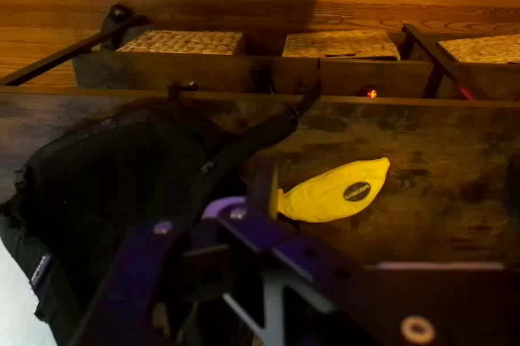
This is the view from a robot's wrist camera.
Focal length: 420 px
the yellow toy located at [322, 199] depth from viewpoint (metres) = 0.727
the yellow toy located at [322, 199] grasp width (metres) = 0.087
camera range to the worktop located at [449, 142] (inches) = 28.9
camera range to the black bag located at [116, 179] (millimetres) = 669
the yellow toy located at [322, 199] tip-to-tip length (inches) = 7.7
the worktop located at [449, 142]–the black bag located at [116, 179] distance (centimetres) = 55.5
